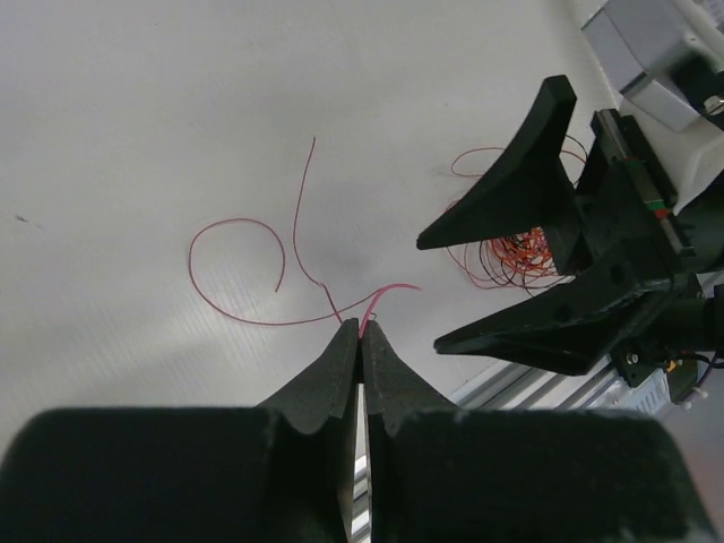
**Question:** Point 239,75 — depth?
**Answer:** Point 239,75 sits about 37.1 cm away.

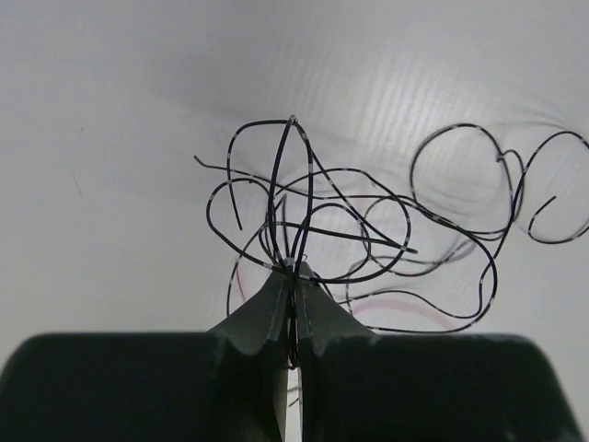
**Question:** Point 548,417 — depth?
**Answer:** Point 548,417 sits about 2.9 cm away.

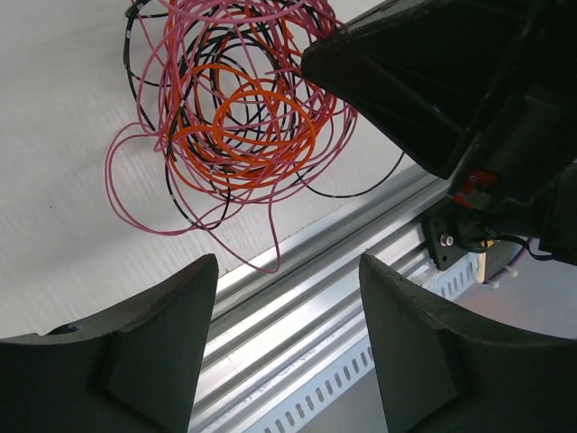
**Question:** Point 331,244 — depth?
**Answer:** Point 331,244 sits about 30.4 cm away.

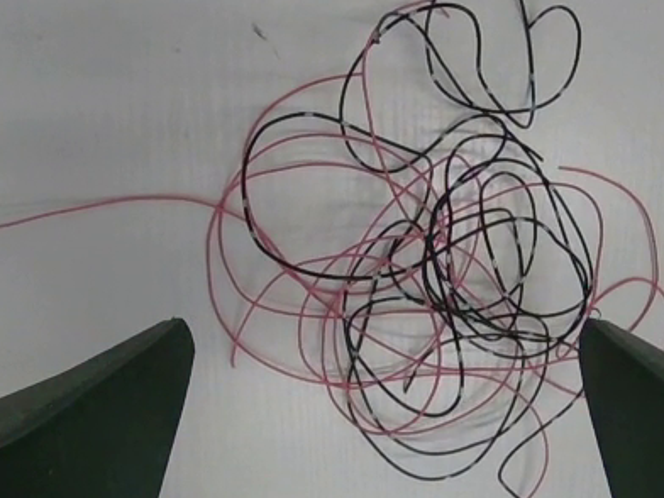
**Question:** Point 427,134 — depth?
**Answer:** Point 427,134 sits about 28.9 cm away.

